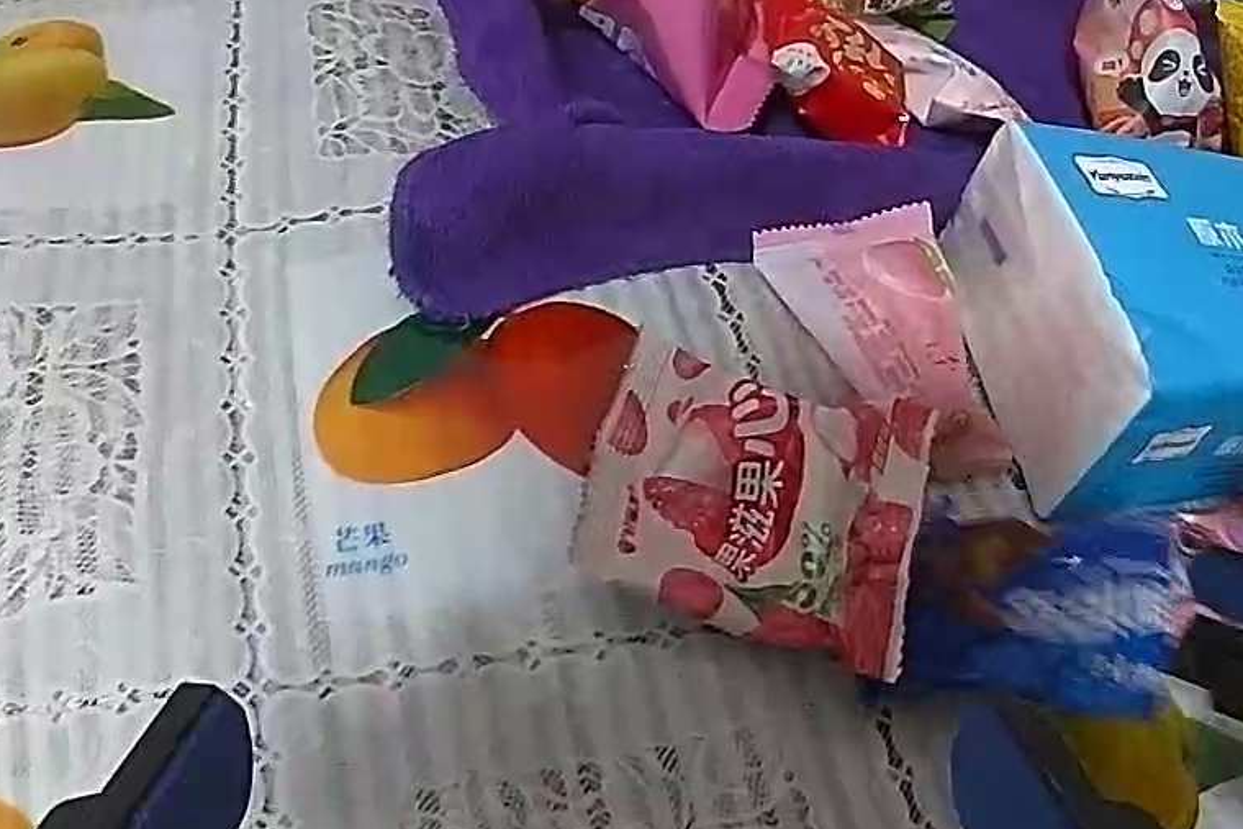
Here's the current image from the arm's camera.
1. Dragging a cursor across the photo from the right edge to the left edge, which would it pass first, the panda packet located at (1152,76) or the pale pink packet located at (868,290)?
The panda packet.
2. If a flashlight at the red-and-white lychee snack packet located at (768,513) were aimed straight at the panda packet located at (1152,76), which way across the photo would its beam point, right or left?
Right.
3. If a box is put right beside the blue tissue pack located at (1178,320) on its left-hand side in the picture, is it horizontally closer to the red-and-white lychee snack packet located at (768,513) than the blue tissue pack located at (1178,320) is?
Yes.
